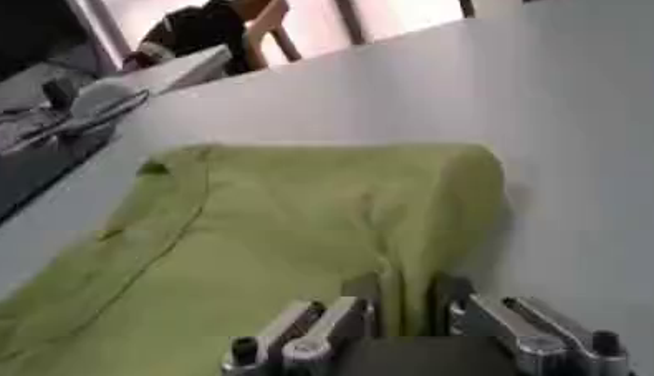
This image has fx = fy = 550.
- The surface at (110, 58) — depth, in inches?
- Its depth is about 106.4 inches.
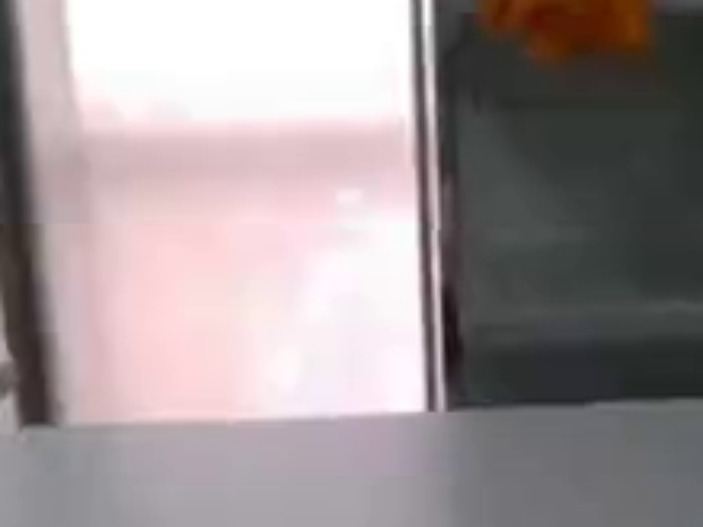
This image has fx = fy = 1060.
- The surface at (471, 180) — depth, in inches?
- Its depth is about 60.4 inches.
